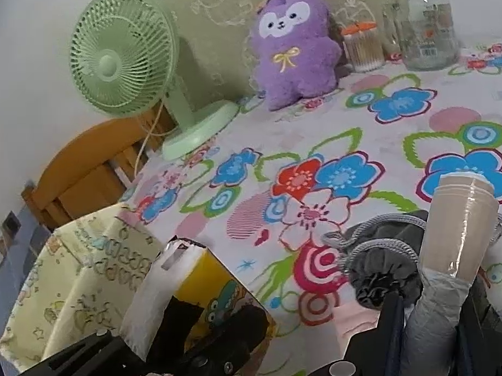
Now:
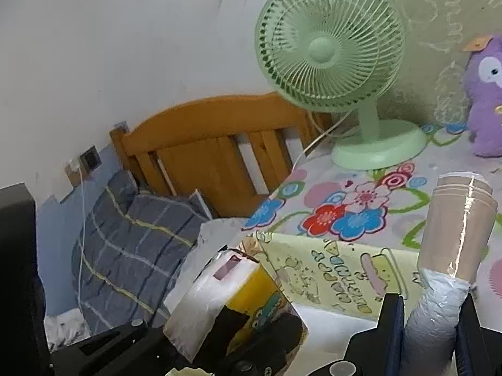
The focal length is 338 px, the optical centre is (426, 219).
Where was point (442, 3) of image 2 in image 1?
out of view
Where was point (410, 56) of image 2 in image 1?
[214, 39]
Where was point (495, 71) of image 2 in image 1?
[271, 24]
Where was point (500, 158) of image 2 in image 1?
[290, 106]
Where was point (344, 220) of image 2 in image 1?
[151, 206]
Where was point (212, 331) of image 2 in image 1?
on the gripper
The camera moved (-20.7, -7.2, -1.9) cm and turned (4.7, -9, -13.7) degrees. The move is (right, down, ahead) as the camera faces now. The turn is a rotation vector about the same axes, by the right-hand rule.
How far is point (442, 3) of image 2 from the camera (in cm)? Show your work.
Match in image 1: out of view, so can't triangulate
Depth by eye ≈ 51.3 cm
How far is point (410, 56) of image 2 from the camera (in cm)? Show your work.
Match in image 1: (214, 39)
Lens distortion: too large to triangulate
Depth by eye ≈ 58.8 cm
